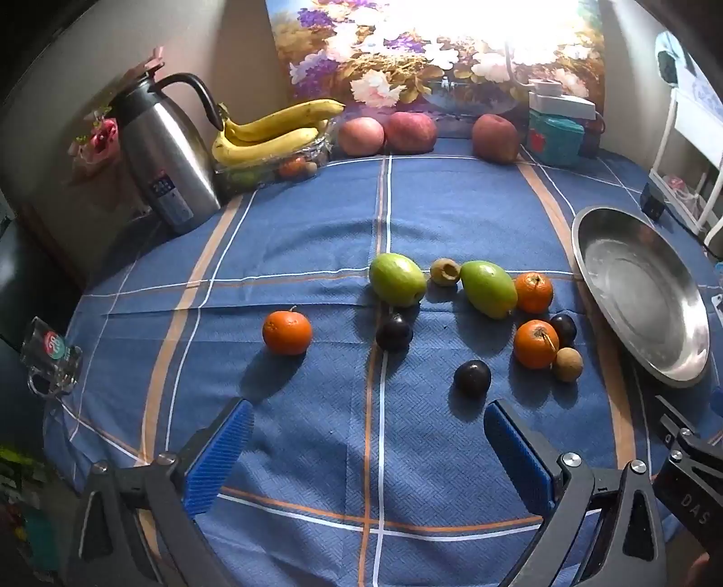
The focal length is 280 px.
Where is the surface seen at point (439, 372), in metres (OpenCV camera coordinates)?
(0.054, 0.040, 0.194)

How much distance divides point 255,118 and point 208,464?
1.712 ft

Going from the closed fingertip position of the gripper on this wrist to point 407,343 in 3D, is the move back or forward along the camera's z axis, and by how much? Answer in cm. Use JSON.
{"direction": "forward", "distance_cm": 6.9}

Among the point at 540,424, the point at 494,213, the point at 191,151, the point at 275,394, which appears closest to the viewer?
the point at 540,424

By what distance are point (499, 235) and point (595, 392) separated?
175 mm

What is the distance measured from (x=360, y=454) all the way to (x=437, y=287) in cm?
14.7

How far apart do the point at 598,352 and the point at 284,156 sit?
0.423 m

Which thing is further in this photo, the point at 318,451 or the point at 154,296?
the point at 154,296

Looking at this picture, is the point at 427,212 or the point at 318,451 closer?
the point at 318,451

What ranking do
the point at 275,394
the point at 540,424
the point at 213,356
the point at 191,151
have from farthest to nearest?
the point at 191,151 > the point at 213,356 > the point at 275,394 > the point at 540,424

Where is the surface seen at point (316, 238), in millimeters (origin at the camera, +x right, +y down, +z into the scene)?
(-52, -84, 283)

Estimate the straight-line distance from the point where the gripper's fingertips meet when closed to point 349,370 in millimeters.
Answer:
75

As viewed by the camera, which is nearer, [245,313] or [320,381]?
[320,381]

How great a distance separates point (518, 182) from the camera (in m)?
0.292

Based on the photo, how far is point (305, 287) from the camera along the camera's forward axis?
25.2 cm

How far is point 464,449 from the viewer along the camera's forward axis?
162mm

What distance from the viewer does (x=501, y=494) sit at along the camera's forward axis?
5.50 inches

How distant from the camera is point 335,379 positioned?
0.202 metres

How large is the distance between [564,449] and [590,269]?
18.6 centimetres

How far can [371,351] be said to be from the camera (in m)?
0.210

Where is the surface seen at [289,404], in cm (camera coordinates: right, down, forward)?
(-5.7, 6.6, 19.6)

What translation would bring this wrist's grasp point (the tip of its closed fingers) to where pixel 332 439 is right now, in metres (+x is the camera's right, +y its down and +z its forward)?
(-0.023, 0.049, 0.048)

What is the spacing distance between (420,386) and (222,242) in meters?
0.294

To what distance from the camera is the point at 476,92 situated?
0.310 meters

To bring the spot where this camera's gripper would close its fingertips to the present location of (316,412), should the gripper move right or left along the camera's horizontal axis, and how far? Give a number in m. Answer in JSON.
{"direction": "left", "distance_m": 0.036}

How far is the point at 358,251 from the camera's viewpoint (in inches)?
10.42

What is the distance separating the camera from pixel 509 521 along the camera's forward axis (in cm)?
12.7
